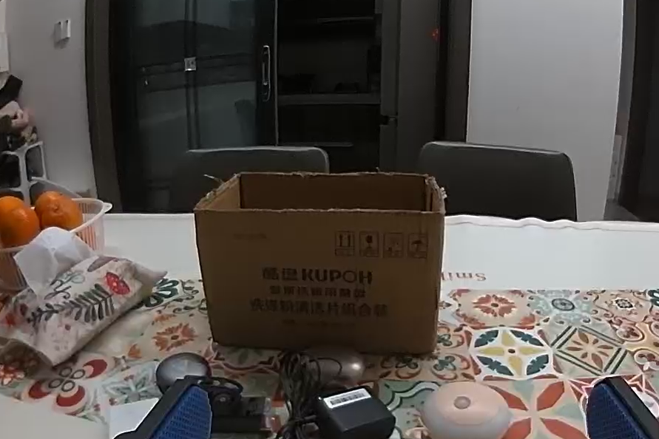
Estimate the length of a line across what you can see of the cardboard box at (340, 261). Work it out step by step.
Actual span ≈ 22.4 cm
Edges: (199, 257), (441, 264)
Apparent span = √((441 - 199)² + (264 - 257)²) = 242 px
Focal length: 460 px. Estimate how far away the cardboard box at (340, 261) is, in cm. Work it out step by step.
Depth = focal length · actual span / apparent span = 460 · 22.4 / 242 = 42.6 cm
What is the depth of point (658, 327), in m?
0.488
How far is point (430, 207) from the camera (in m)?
0.469
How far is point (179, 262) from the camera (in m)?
0.638
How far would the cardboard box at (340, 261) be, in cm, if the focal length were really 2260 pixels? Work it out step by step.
Depth = focal length · actual span / apparent span = 2260 · 22.4 / 242 = 209.2 cm
